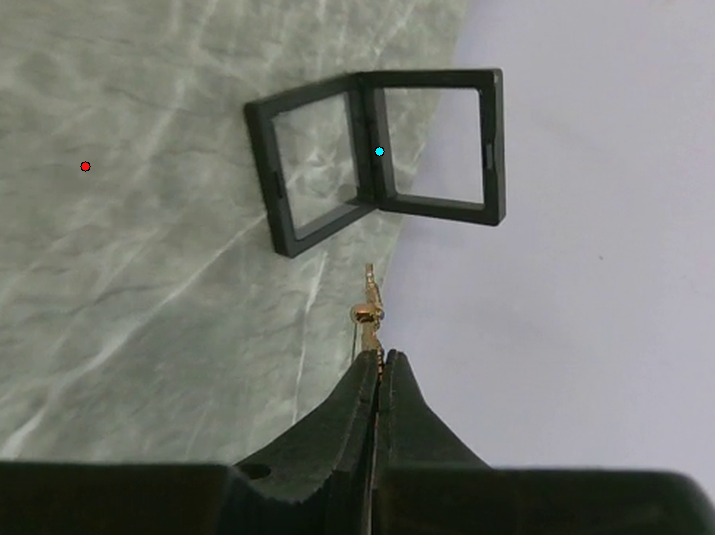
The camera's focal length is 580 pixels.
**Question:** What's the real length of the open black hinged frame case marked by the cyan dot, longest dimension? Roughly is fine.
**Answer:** It's about 4 inches long.

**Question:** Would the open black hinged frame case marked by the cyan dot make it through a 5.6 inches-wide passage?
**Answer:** yes

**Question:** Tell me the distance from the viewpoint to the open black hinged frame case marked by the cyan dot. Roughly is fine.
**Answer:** Maybe 11 inches.

